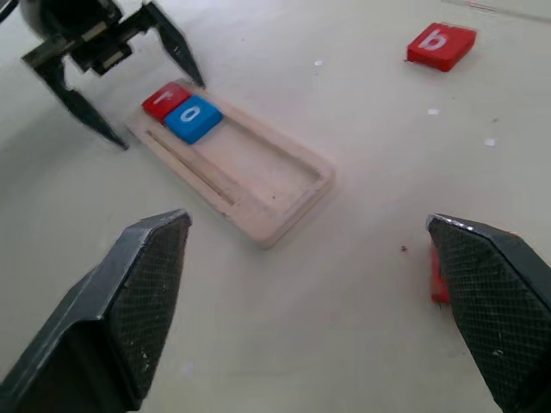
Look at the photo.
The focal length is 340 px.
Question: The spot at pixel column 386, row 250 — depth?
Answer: About 14.9 centimeters.

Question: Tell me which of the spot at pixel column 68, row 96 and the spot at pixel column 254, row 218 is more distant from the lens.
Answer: The spot at pixel column 68, row 96.

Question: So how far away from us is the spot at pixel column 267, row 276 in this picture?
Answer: About 16.1 centimeters.

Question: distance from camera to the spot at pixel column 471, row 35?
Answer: About 19.9 centimeters.

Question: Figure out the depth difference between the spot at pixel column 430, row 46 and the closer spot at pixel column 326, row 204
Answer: About 3.1 centimeters.

